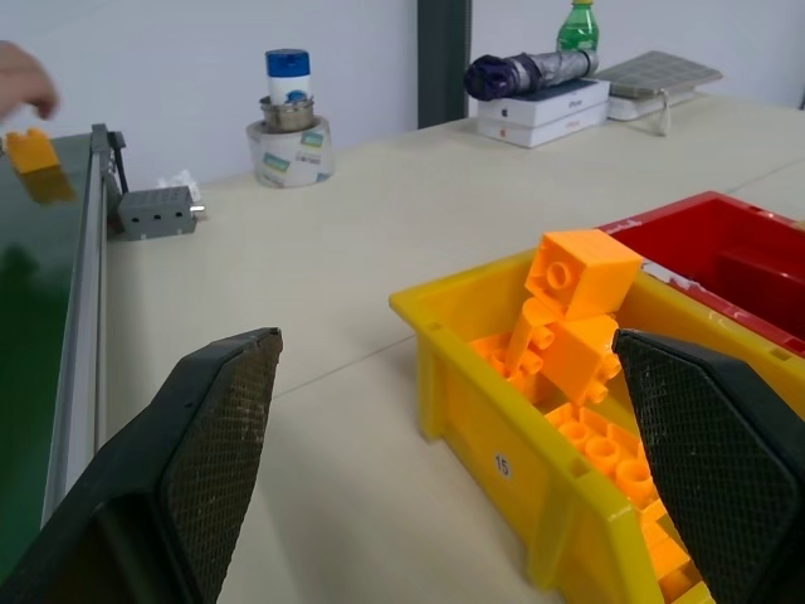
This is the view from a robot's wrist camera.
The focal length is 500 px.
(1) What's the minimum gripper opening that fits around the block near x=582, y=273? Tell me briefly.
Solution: The real-world width of the block near x=582, y=273 is close to 4.8 centimeters.
